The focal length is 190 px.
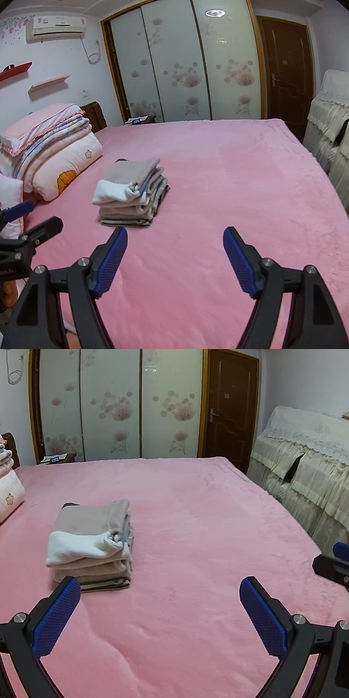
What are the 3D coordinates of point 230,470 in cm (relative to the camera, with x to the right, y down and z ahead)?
(43.8, -40.6, 137.9)

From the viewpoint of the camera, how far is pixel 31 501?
35.10 inches

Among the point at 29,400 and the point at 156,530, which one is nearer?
the point at 156,530

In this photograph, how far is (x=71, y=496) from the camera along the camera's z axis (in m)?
0.960

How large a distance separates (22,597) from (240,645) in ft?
2.054

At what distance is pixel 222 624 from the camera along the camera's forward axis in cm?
42.1

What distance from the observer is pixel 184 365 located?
1.578 metres

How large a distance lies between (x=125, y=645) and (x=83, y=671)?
123 millimetres

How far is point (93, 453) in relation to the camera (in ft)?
6.810

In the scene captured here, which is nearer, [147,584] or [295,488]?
[147,584]

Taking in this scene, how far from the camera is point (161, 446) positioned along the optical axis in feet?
7.019

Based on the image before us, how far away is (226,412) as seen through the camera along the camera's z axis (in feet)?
8.213

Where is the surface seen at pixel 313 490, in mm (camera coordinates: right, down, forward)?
(1002, -231, 1075)

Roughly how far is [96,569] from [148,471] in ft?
3.136

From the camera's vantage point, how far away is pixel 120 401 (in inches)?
69.04

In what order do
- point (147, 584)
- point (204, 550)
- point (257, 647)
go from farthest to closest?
point (204, 550) → point (147, 584) → point (257, 647)

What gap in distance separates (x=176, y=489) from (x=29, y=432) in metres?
2.088

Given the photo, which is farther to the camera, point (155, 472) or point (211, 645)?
point (155, 472)

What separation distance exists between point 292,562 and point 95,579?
2.236 ft

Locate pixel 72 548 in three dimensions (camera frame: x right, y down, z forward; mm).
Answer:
(-244, 62, 407)

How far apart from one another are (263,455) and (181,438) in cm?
98.1

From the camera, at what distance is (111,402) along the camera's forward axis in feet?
5.725

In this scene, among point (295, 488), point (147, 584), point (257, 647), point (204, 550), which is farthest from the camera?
point (295, 488)
